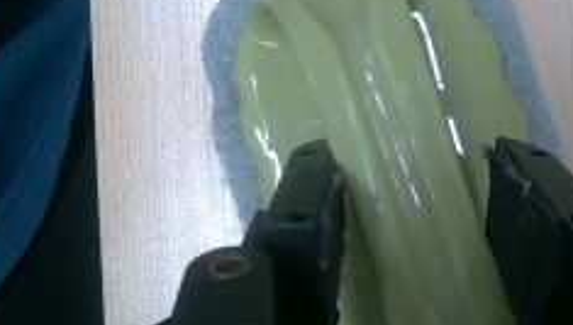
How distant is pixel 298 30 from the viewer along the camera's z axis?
0.10 m

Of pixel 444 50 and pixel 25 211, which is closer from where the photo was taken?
pixel 444 50

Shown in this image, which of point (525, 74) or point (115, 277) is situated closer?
point (525, 74)

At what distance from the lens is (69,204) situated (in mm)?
205

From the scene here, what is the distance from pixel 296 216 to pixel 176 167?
86 millimetres

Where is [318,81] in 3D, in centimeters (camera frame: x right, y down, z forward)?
(0.6, -1.4, 9.4)

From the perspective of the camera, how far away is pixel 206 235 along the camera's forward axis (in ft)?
0.51

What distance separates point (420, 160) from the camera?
0.292 ft

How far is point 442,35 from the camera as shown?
97mm

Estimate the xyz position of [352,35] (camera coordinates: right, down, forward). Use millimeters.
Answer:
(12, -23, 93)

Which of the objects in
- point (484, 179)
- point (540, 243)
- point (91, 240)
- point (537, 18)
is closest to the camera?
point (540, 243)

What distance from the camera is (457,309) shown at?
0.282 ft

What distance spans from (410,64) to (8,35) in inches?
7.19

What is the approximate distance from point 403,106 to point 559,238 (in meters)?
0.03

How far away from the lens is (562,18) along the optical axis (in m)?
0.14

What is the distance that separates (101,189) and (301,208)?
9.9 cm

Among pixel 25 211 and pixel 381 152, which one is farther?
pixel 25 211

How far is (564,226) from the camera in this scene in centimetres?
6.8

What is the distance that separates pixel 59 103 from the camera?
21.2 cm

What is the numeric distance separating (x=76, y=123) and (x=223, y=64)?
78mm

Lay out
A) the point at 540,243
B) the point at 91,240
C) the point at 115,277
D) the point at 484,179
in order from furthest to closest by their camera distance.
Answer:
1. the point at 91,240
2. the point at 115,277
3. the point at 484,179
4. the point at 540,243

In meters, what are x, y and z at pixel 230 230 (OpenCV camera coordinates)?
(-0.015, 0.019, 0.154)

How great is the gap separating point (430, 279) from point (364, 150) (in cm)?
2.5
